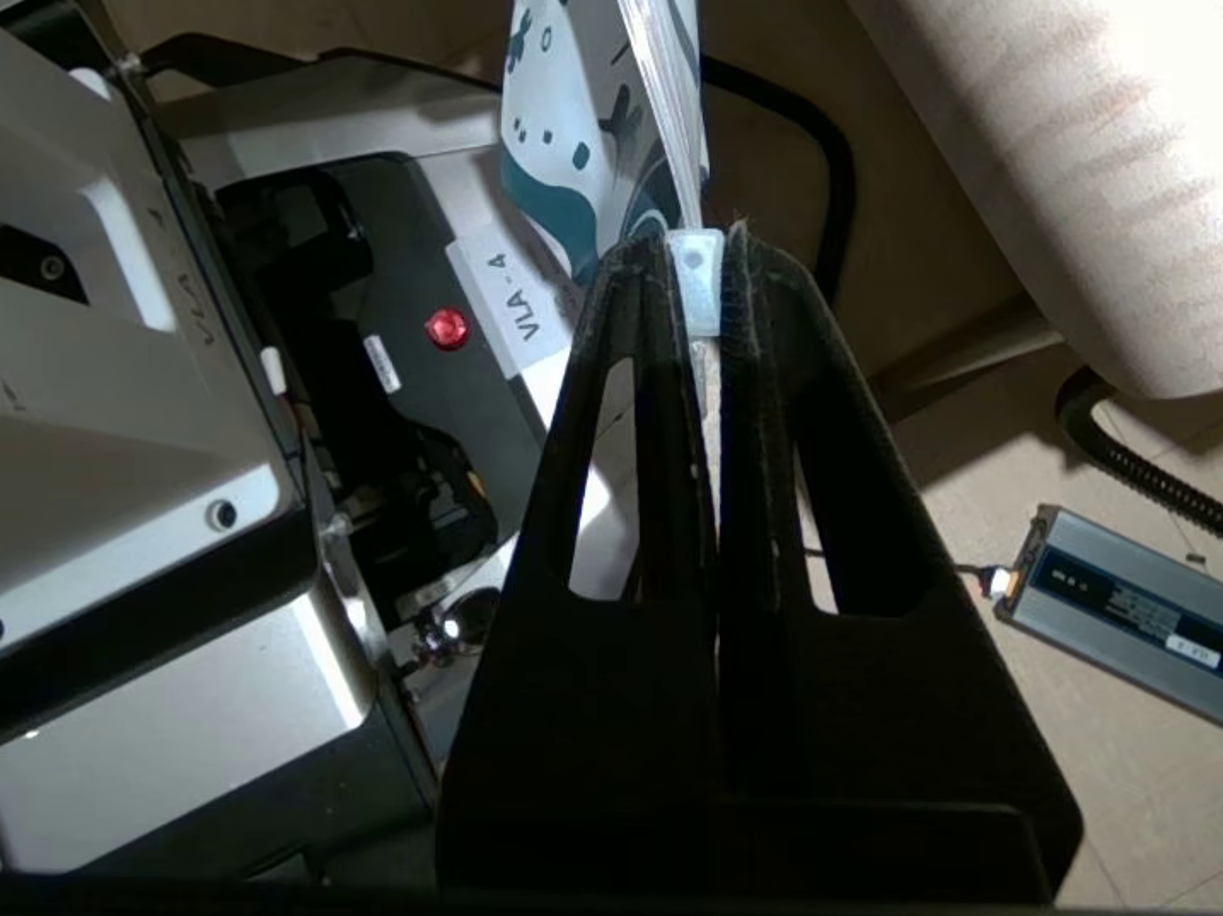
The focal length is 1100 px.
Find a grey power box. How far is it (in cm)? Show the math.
Position in the image: (1155, 621)
Endpoints: (1127, 678), (1183, 563)
Apparent size = sqrt((1183 - 1127)^2 + (678 - 563)^2) = 128 px
Physical size: about 10.4 cm
Distance = focal length * physical size / apparent size = 1100 * 10.4 / 128 = 89.4 cm
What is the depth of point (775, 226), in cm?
102.6
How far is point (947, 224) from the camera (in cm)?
101.0
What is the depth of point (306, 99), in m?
0.789
